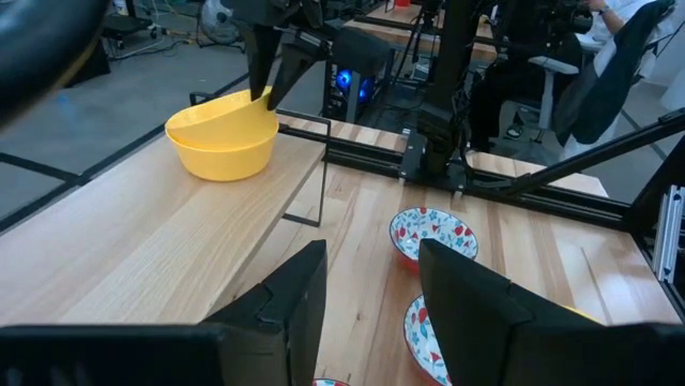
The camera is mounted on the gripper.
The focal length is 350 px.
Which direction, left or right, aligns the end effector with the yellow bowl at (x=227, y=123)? left
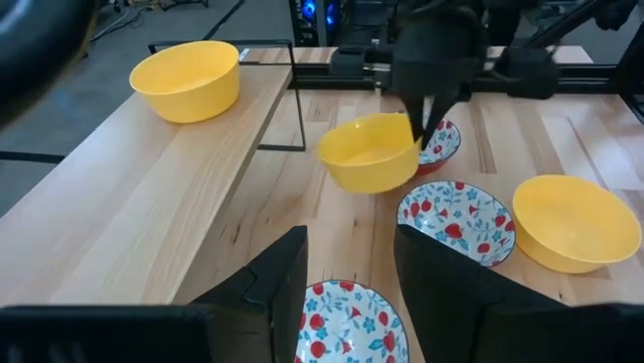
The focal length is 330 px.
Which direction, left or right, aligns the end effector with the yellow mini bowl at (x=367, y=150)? right
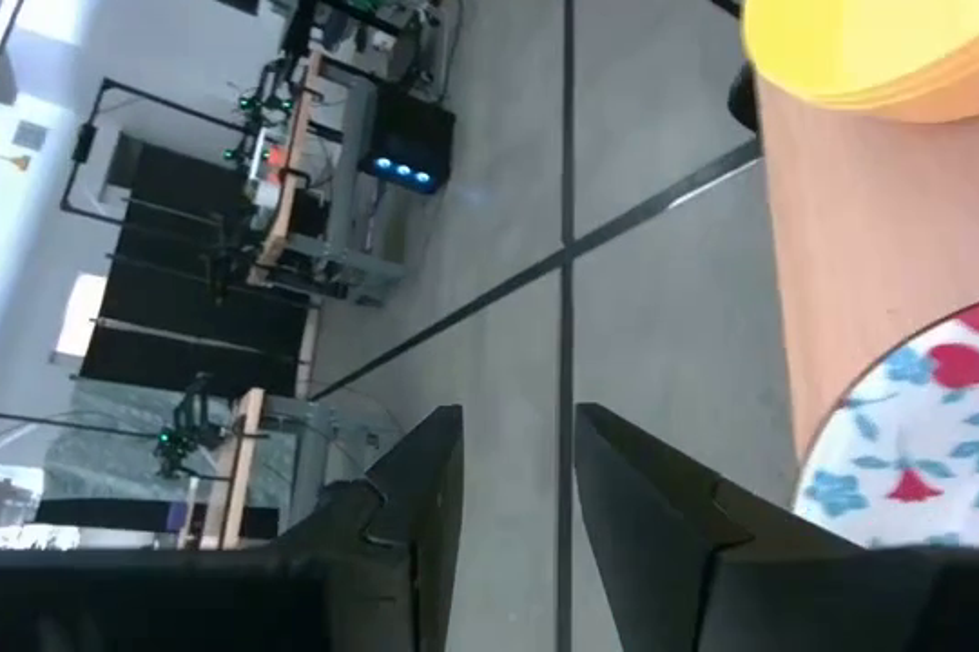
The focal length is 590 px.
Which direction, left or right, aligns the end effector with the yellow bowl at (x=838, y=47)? right
